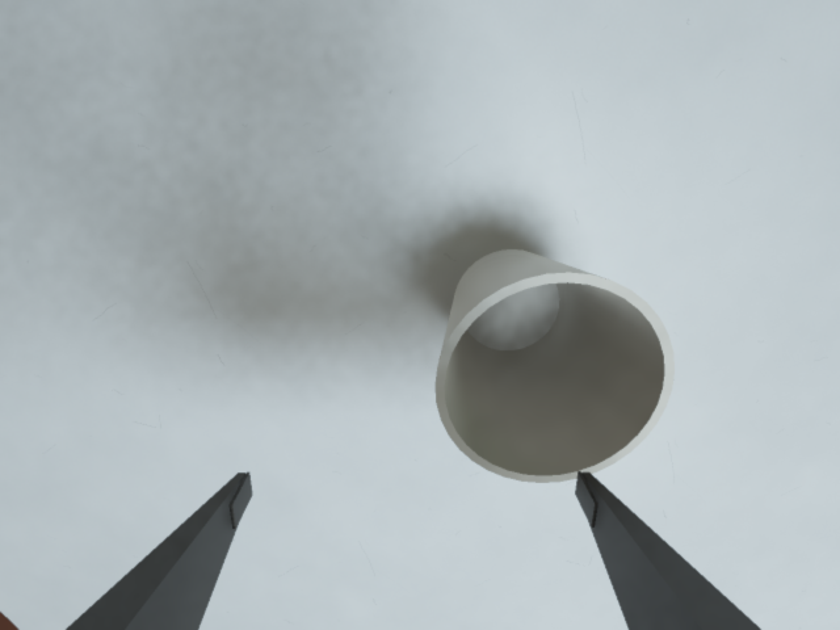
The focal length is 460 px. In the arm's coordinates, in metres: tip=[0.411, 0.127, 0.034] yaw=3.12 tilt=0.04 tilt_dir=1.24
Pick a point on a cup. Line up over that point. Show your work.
Cup: at (549, 369)
Where the gripper would land: (416, 361)
Error right in the image ≈ 0.059 m
Error up in the image ≈ 0.009 m
Image right, in the arm's axes = (cos(yaw), sin(yaw)) = (cos(3.12), sin(3.12)) = (-1.000, 0.022)
Image up, in the arm's axes = (-sin(yaw), cos(yaw)) = (-0.022, -1.000)
Move = error right · image right + error up · image up = 0.059 · (-1.000, 0.022) + 0.009 · (-0.022, -1.000) = (-0.059, -0.008) m
Goal = tip + move = (0.411, 0.127) + (-0.059, -0.008) = (0.352, 0.119) m
Distance to move = √((-0.059)² + (-0.008)²) = 0.060 m
Lined up before moving (within 0.02 m)? 0.060 ≥ 0.02, so no
